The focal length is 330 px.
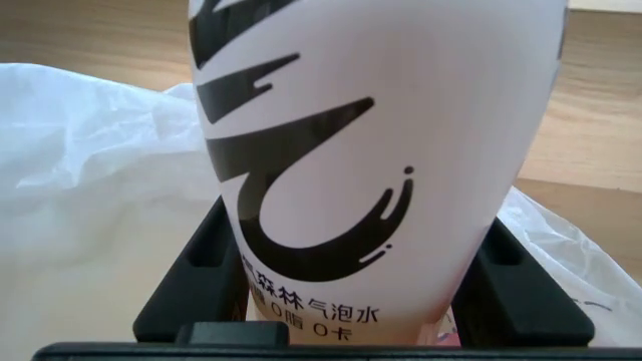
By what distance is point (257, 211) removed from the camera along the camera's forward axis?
63 mm

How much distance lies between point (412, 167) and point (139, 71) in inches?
15.30

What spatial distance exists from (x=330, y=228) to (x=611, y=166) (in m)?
0.405

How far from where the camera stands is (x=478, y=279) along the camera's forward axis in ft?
0.261

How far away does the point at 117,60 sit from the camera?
355 mm

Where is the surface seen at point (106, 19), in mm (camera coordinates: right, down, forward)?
(-217, -165, 334)

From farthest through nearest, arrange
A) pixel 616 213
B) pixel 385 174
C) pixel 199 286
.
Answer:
pixel 616 213 > pixel 199 286 > pixel 385 174

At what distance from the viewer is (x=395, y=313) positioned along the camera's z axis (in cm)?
7.3

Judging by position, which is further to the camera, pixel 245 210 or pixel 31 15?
pixel 31 15

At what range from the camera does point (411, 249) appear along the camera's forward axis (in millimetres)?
63

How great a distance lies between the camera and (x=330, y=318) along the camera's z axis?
0.074m

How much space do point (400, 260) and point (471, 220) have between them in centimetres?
1.6

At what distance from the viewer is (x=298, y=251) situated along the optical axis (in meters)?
0.065

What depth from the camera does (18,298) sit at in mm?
194

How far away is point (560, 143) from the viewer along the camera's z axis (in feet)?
1.089

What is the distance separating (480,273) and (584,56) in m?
0.318

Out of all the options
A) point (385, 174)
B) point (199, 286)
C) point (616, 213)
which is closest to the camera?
point (385, 174)

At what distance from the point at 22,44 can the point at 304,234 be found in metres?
0.471

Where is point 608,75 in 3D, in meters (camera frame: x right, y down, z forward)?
(0.260, -0.094, 0.294)

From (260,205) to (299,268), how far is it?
1.6 cm

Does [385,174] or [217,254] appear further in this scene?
[217,254]

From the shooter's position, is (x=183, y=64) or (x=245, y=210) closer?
(x=245, y=210)

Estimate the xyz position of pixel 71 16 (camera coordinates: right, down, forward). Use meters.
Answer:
(-0.256, -0.170, 0.339)
